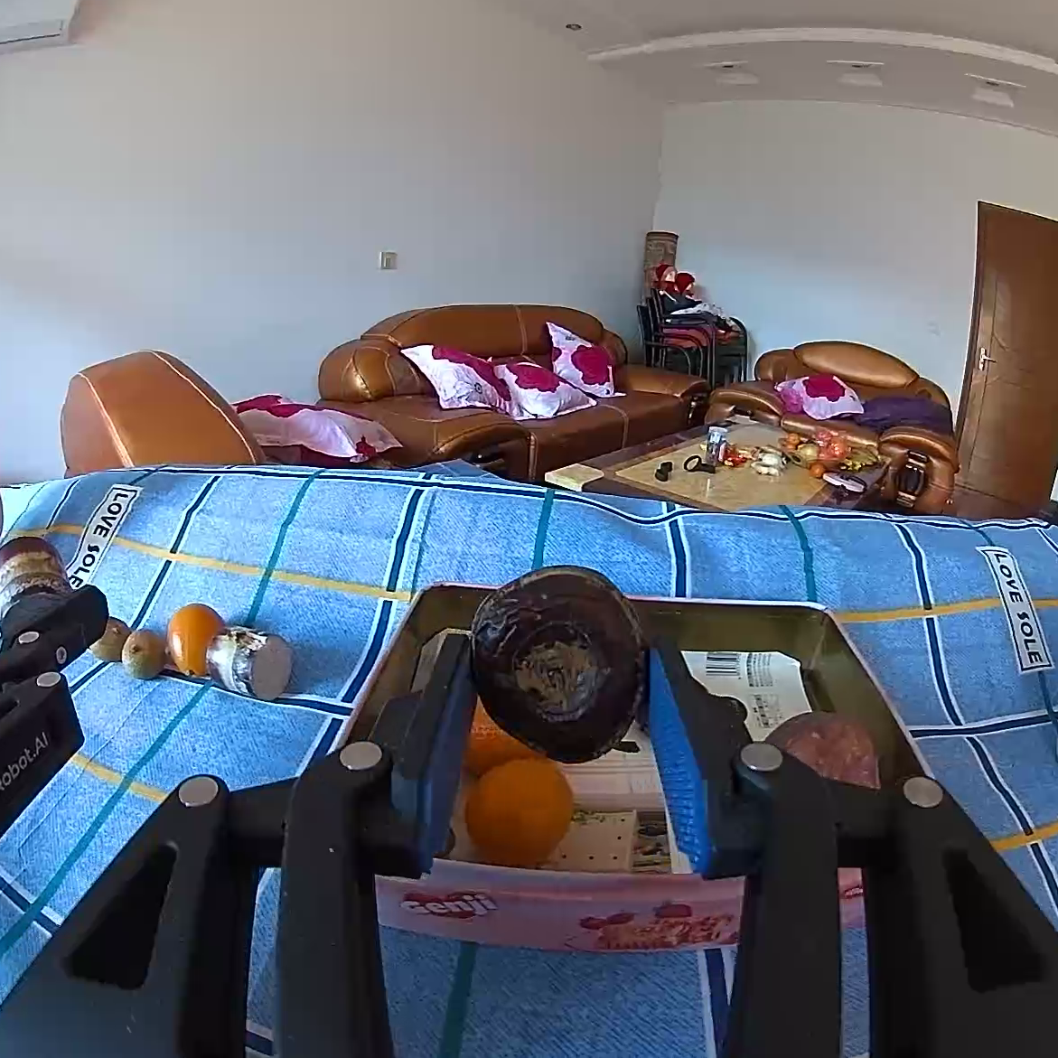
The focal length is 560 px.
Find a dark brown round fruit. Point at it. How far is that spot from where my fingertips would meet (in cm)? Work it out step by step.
Where the fingertips would meet: pixel (558, 658), depth: about 12.9 cm
Dark brown round fruit: pixel (556, 640), depth: about 10.9 cm
Forward = object depth - fingertip depth = 10.9 - 12.9 = -2.0 cm
Right of the fingertips: about -0.1 cm
Down from the fingertips: about -1.0 cm
Distance = sqrt(forward^2 + right^2 + down^2) = sqrt((-2.0)^2 + (-0.1)^2 + (-1.0)^2) = 2.2 cm
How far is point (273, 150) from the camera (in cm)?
182.7
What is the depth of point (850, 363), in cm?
322.5
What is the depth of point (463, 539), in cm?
31.4
